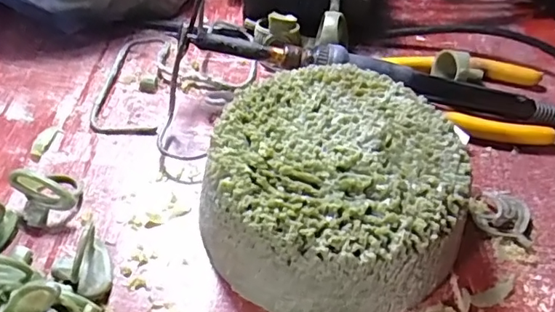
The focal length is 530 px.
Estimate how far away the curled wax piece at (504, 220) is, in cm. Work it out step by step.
Edge pixels: (469, 204), (532, 226)
True size ~ 3.0 cm
Size in pixels = sqrt((532 - 469)**2 + (226 - 204)**2) = 67 px
Distance = focal length * true size / size in pixels = 530 * 3.0 / 67 = 23.7 cm
